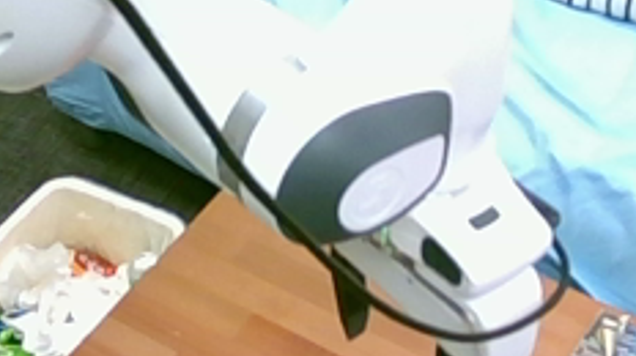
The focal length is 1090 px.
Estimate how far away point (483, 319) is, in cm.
63.0
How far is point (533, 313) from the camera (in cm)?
64.7
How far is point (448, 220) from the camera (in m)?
0.624
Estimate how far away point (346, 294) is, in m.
0.800
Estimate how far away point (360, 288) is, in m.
0.787
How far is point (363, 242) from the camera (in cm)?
72.8
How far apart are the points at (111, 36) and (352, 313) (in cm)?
46.8
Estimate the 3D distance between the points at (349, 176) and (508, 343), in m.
0.188
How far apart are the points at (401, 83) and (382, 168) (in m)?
0.044
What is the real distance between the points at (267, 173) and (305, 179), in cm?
2.2
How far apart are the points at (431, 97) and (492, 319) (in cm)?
15.3
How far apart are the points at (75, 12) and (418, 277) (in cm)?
38.6
